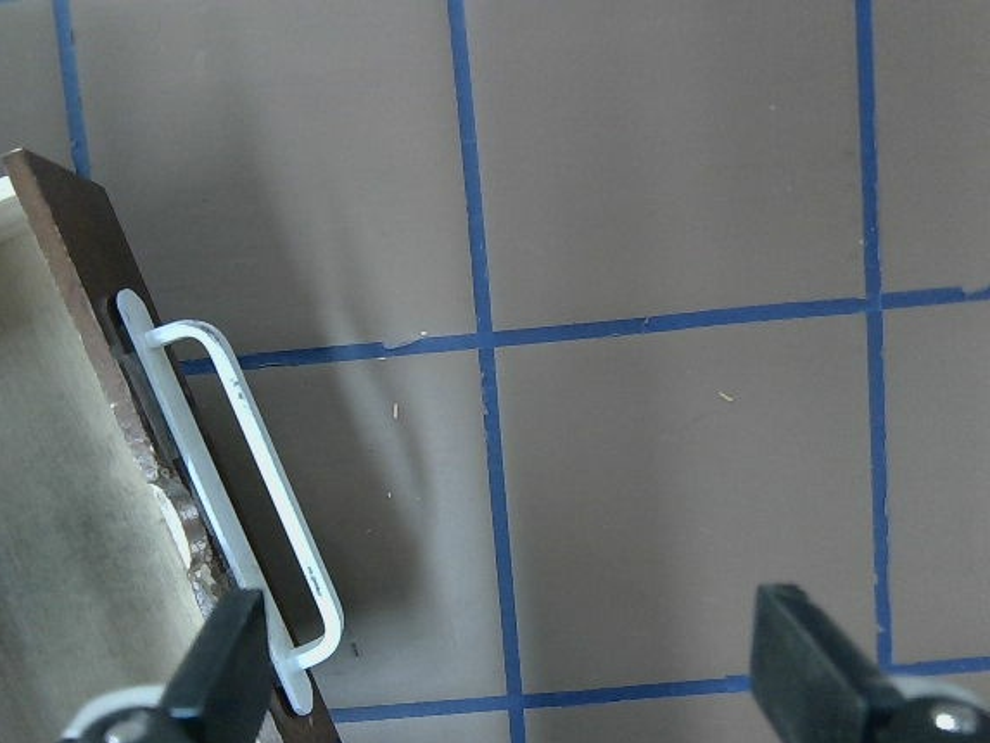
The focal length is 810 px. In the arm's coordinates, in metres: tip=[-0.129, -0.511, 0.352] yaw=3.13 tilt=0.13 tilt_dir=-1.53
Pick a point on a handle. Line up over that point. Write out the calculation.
Handle: pixel (151, 337)
Where the gripper would land: (486, 428)
Offset right in the image ≈ -0.145 m
Offset up in the image ≈ 0.056 m
Image right, in the arm's axes = (cos(yaw), sin(yaw)) = (cos(3.13), sin(3.13)) = (-1.000, 0.012)
Image up, in the arm's axes = (-sin(yaw), cos(yaw)) = (-0.012, -1.000)
Move = offset right × image right + offset up × image up = -0.145 × (-1.000, 0.012) + 0.056 × (-0.012, -1.000) = (0.144, -0.058) m
New position = tip + move = (-0.129, -0.511) + (0.144, -0.058) = (0.015, -0.569) m
Distance to move = √(0.144² + (-0.058)²) = 0.155 m
Lined up before the move (within 0.02 m)? 0.155 ≥ 0.02, so no
